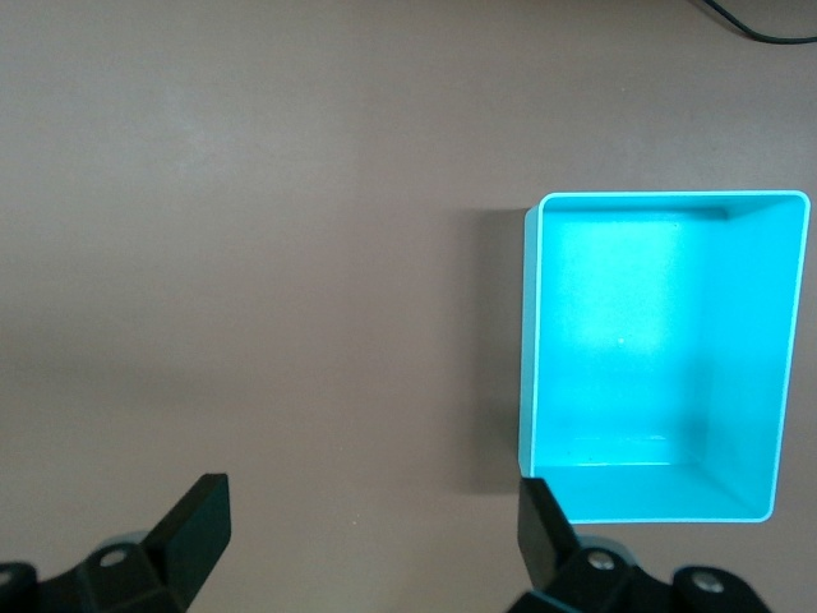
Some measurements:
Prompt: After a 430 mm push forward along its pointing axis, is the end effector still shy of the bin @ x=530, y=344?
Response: No

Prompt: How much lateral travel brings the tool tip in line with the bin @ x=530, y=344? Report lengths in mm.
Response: Right 133 mm

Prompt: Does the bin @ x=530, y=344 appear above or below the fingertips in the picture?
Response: Above

